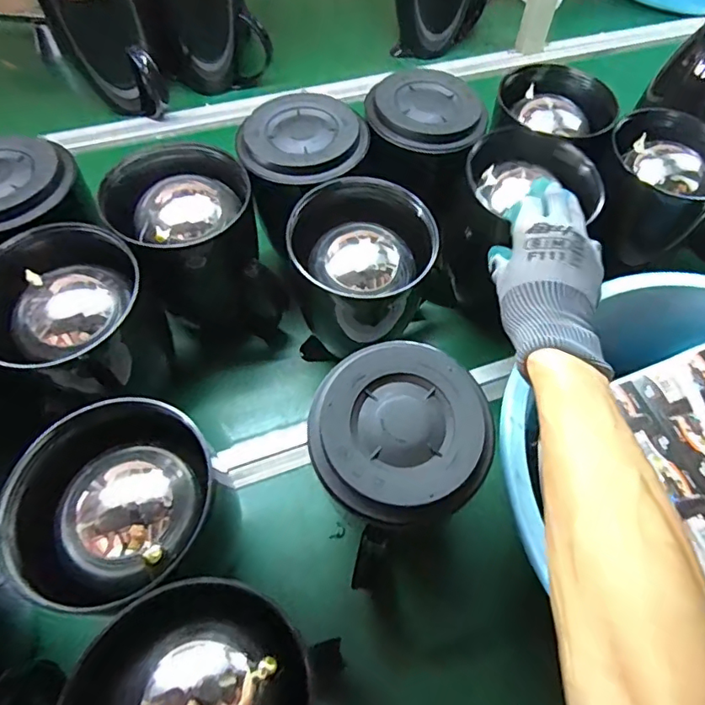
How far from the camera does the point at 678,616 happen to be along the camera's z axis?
0.743 ft

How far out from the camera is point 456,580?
1.570 ft

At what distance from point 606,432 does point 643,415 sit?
216 millimetres

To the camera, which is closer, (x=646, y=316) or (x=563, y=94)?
(x=646, y=316)

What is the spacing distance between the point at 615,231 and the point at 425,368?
0.338 meters

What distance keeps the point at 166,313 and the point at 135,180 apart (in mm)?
127

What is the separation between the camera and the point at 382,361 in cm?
37.0

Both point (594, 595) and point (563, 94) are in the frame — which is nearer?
point (594, 595)

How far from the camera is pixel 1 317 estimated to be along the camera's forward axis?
1.462ft

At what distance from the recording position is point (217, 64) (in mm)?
790

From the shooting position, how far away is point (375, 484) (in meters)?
0.335

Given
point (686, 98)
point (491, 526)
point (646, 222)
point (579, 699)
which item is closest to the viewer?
point (579, 699)

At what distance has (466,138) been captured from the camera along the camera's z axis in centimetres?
51.8

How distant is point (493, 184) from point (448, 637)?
41.3 centimetres

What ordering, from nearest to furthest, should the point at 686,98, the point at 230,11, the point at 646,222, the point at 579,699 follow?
the point at 579,699 < the point at 646,222 < the point at 686,98 < the point at 230,11

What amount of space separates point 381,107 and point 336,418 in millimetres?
334

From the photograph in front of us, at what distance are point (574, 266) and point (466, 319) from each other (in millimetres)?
251

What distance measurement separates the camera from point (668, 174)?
53.2 centimetres

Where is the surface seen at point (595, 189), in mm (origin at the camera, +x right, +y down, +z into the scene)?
(228, -152, 470)

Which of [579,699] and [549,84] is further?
[549,84]

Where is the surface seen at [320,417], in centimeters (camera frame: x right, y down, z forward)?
(-2.0, 4.2, 35.5)

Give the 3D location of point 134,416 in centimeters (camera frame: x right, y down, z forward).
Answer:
(-15.5, 4.5, 39.1)

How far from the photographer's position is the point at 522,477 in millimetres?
402
